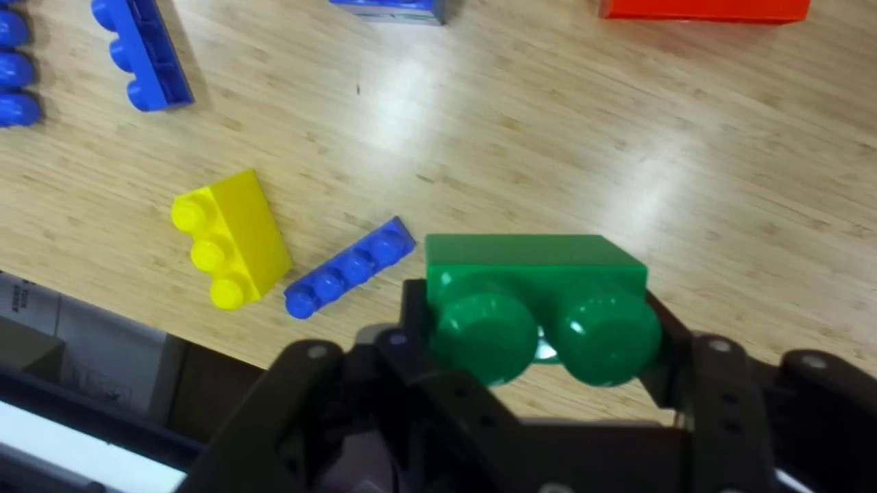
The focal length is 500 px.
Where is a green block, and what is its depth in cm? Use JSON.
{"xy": [522, 288], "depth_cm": 13.8}
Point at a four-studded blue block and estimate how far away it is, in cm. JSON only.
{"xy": [379, 250], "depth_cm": 42.7}
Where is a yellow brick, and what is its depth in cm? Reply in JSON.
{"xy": [220, 213], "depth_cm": 37.5}
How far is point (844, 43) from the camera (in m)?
0.37
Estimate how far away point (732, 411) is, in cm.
9.1
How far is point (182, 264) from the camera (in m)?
0.49
